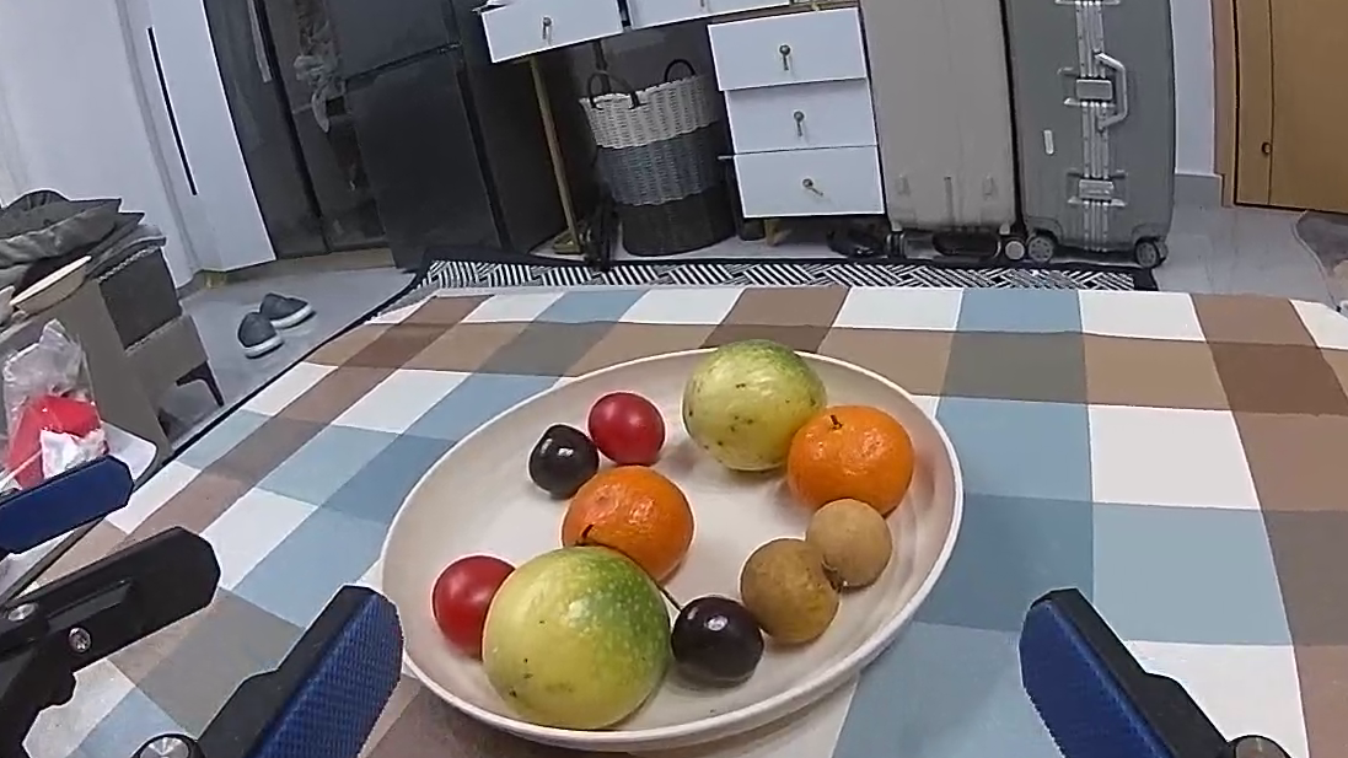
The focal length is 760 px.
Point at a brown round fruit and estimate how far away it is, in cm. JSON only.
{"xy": [782, 582], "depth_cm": 20.5}
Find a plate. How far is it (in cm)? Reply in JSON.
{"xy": [474, 500], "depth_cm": 28.7}
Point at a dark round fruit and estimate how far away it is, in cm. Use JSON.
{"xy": [713, 639], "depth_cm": 19.0}
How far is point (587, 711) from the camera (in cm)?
17.2
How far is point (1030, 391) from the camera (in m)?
0.305
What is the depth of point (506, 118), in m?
1.941
